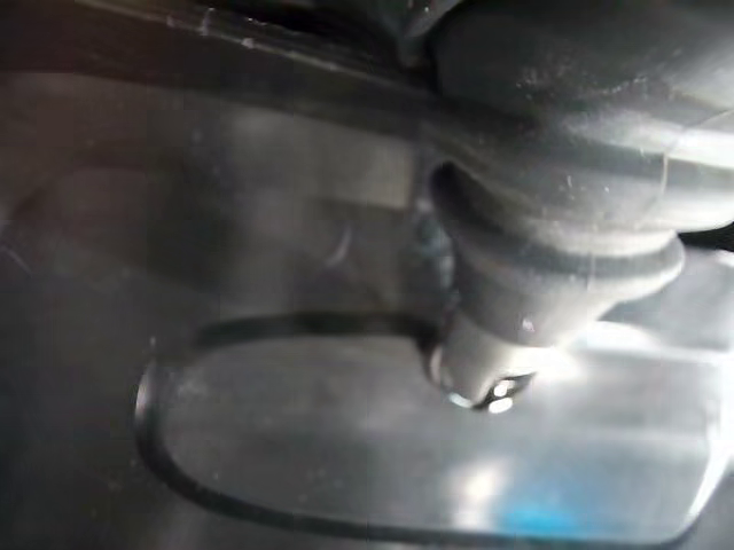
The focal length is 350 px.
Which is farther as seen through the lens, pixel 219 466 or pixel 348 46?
pixel 219 466

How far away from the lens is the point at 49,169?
0.263ft

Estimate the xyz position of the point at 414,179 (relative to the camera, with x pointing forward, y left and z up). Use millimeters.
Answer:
(92, -10, 28)

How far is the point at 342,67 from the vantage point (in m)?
0.073

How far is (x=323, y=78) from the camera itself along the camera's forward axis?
2.95 inches

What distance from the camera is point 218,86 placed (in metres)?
0.077

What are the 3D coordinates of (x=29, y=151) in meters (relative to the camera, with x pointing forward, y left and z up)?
(0.077, 0.079, 0.030)

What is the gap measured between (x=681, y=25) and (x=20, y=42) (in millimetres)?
110

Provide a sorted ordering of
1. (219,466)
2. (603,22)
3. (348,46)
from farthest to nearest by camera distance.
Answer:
1. (219,466)
2. (348,46)
3. (603,22)

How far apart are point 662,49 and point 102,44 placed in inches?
3.78

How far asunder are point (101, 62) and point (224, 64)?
2.5cm

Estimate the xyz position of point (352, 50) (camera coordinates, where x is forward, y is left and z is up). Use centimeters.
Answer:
(7.1, 0.5, 4.8)

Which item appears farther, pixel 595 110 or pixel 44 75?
pixel 44 75

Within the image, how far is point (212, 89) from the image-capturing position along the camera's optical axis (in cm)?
7.8

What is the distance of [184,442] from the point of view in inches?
4.41

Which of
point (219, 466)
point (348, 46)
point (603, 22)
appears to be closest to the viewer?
point (603, 22)

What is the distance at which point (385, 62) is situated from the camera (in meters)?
0.071

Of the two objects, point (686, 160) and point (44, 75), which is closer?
point (686, 160)

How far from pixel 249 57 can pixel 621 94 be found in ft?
0.230

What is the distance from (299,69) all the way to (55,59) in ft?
0.165

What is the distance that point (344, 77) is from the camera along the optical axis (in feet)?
0.244

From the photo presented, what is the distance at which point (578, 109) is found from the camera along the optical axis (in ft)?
0.137
